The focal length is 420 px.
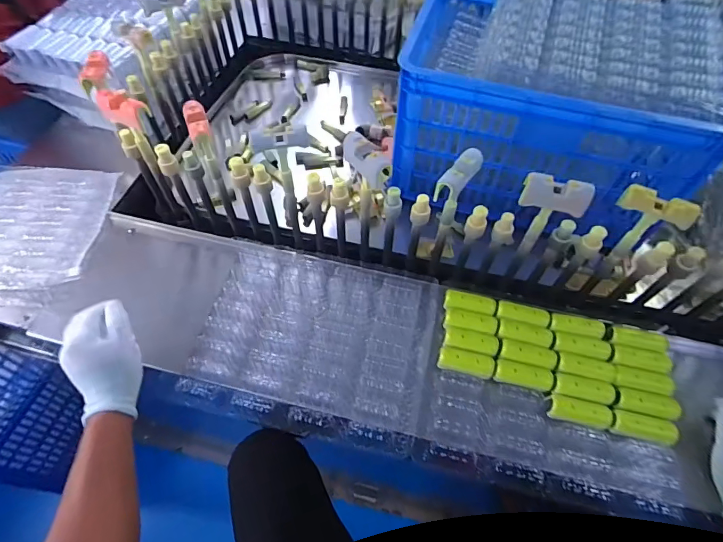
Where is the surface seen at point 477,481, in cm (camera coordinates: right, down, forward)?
(15.4, 27.9, 55.5)

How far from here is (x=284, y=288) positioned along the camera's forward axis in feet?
2.28

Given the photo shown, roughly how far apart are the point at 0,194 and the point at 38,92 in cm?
28.3

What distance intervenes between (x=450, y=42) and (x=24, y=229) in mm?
822

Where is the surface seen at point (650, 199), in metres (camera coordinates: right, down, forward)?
(0.337, -0.083, 0.487)

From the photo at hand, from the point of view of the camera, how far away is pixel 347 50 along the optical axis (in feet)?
3.55

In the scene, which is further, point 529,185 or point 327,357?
point 327,357

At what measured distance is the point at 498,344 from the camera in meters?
0.62

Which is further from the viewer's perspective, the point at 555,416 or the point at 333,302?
the point at 333,302

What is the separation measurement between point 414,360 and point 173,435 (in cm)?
113.9

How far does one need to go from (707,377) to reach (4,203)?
122.8 centimetres

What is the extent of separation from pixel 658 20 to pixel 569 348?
1.745 feet

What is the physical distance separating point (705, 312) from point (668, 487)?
31.0 cm

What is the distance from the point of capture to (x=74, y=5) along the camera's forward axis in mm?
931

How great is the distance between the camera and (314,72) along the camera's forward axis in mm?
1057

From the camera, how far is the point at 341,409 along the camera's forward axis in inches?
23.27

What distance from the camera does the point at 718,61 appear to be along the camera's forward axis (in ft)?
2.02

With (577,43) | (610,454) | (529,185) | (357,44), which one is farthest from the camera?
(357,44)

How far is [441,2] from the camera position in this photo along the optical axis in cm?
80.0

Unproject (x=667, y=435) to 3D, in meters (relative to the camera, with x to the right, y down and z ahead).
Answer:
(0.399, 0.215, 0.545)

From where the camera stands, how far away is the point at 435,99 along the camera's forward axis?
642 mm

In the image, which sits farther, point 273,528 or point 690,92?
point 273,528

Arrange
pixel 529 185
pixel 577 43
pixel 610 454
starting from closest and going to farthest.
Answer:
1. pixel 529 185
2. pixel 610 454
3. pixel 577 43
